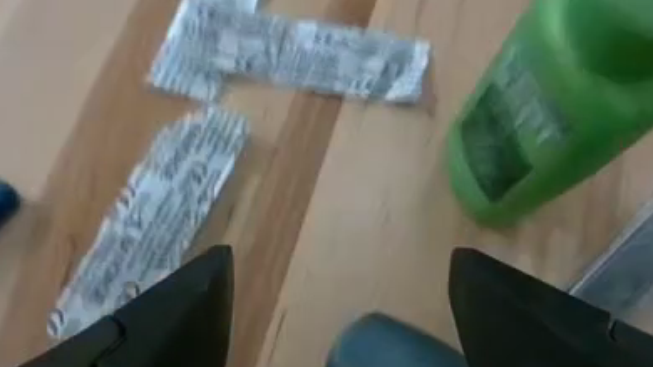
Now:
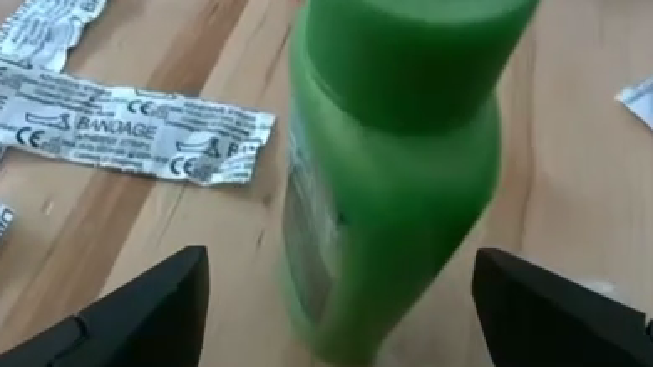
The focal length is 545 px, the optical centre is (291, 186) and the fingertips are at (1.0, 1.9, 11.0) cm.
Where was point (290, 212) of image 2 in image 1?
[479, 122]
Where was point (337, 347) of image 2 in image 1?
[502, 216]
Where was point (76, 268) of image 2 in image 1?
[296, 164]
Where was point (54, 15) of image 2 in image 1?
out of view
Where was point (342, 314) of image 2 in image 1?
[524, 192]
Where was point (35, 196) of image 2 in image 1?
[257, 109]
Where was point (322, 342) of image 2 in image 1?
[492, 212]
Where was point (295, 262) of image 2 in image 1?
[479, 157]
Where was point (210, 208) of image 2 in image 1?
[388, 117]
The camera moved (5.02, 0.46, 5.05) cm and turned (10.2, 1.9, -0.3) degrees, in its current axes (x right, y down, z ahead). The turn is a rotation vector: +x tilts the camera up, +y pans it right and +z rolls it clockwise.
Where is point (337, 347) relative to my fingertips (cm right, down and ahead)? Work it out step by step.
Match in image 1: (502, 216)
Lens distortion: small
Without the rotation = (502, 216) rotated by (-10.2, -1.9, 0.3) degrees = (486, 315)
Shift in x = 486 − 337 = 149 px
Pixels from centre = 486 − 291 = 195 px
Depth = (focal length × move right − pixels from centre × move ahead) / shift = (545 × 5.02 − 195 × 5.05) / 149 = (2735.9 − 984.75) / 149 = 1751.15 / 149 = 11.8 cm
Right of the camera = (x − centre x) × depth / focal length = (337 − 291) × 11.8 / 545 = 1.0 cm
Down from the camera = (y − centre y) × depth / focal length = (347 − 186) × 11.8 / 545 = 3.5 cm
From the fingertips = (right, down, depth) − fingertips = (1.0, 3.5, 11.8) − (1.0, 1.9, 11.0) = (0.0, 1.6, 0.8) cm
Would closing now pinch that exact spot? maybe
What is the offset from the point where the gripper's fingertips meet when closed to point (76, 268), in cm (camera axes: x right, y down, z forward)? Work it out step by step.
Match in image 1: (296, 164)
Lens distortion: small
Without the rotation = (296, 164) rotated by (-10.2, -1.9, 0.3) degrees = (278, 262)
Shift in x = 278 − 76 = 202 px
Pixels from centre = 278 − 291 = -13 px
Depth = (focal length × move right − pixels from centre × move ahead) / shift = (545 × 5.02 − (-13) × 5.05) / 202 = (2735.9 − (-65.65)) / 202 = 2801.55 / 202 = 13.9 cm
Right of the camera = (x − centre x) × depth / focal length = (76 − 291) × 13.9 / 545 = -5.5 cm
Down from the camera = (y − centre y) × depth / focal length = (268 − 186) × 13.9 / 545 = 2.1 cm
From the fingertips = (right, down, depth) − fingertips = (-5.5, 2.1, 13.9) − (1.0, 1.9, 11.0) = (-6.5, 0.2, 2.9) cm
Would closing now pinch that exact spot? no
